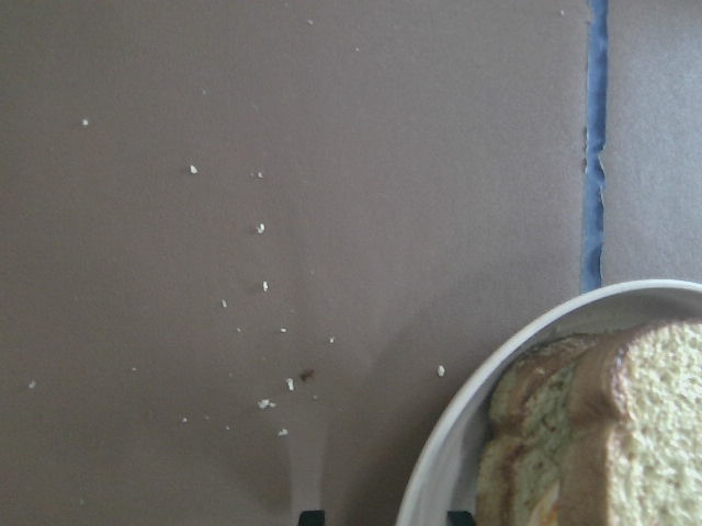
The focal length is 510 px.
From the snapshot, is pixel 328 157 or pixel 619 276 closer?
pixel 328 157

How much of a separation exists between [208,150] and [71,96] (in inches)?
1.69

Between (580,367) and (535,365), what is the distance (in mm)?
14

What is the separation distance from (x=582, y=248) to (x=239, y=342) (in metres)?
0.134

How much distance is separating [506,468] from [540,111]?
0.431 ft

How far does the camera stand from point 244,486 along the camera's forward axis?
0.161 m

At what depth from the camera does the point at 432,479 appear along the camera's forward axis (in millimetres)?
167

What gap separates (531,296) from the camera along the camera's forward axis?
191 mm

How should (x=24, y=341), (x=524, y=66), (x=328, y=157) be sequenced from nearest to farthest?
(x=24, y=341), (x=328, y=157), (x=524, y=66)

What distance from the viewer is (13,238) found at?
14.9cm

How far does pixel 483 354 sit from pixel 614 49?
0.137 m

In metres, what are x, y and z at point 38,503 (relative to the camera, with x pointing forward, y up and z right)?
(0.147, -0.069, -0.090)

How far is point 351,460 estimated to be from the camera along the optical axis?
17.0cm

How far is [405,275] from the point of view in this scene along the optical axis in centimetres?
17.9

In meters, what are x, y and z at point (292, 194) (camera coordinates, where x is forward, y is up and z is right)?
(0.171, 0.024, -0.020)

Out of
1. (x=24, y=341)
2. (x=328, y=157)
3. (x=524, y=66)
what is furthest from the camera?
(x=524, y=66)

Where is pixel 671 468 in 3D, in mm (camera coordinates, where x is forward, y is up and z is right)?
(137, -55, 86)

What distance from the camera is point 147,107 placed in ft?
0.527

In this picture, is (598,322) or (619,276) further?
(619,276)

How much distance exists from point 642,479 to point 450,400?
6.3 cm

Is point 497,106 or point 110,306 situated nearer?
point 110,306

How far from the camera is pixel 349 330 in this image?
6.80 inches

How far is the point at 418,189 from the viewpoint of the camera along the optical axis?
0.598 feet
